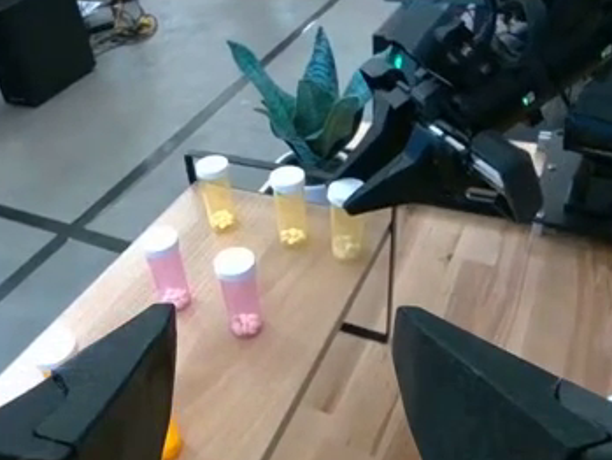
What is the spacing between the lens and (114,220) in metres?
2.236

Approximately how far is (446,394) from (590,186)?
638 millimetres

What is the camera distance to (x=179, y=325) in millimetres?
402

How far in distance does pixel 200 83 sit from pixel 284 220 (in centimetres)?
296.1

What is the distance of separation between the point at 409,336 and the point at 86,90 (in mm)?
3555

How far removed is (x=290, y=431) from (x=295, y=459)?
27mm

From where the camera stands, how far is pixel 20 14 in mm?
2904

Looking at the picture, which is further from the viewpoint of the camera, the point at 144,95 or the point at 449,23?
the point at 144,95

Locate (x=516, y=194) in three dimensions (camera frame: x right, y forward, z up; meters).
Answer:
(0.135, 0.384, 0.023)

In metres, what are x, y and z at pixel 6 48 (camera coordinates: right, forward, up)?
(-1.647, 2.954, 1.000)

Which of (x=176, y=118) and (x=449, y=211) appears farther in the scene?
(x=176, y=118)

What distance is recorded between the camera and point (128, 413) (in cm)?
7.0

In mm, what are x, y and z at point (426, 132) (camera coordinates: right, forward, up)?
(81, 399, 66)

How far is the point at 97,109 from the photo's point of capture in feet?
10.083

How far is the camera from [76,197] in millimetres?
2388

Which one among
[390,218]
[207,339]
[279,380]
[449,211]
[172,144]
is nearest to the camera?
[279,380]

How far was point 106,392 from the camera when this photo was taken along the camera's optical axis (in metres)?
0.067

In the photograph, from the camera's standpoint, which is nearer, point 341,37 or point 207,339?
point 207,339

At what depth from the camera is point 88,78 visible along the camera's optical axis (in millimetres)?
3431

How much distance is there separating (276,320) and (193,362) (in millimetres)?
65

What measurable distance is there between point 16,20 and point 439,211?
296.8 cm

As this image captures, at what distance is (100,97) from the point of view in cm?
320.0

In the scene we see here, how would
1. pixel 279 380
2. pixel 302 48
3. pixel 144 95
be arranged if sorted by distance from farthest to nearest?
pixel 302 48 > pixel 144 95 > pixel 279 380
